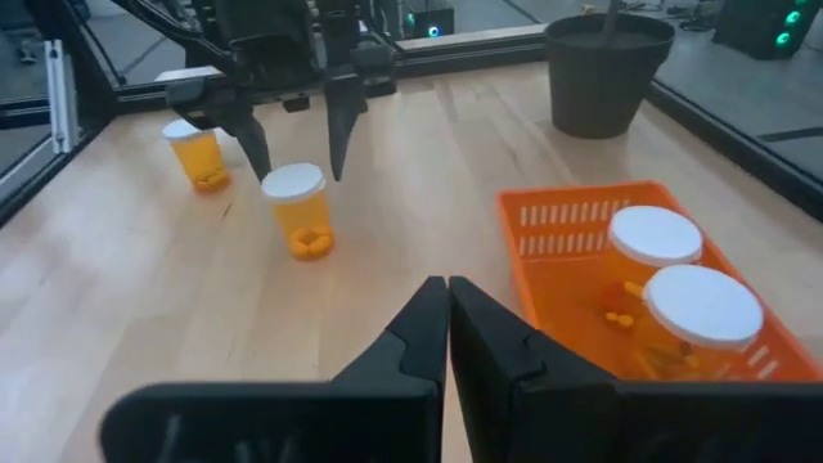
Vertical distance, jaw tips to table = 14.0 cm
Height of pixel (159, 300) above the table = 0.0 cm
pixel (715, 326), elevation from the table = 6.4 cm
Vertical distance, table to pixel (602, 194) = 4.6 cm
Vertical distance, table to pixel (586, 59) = 8.2 cm
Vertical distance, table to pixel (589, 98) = 4.5 cm
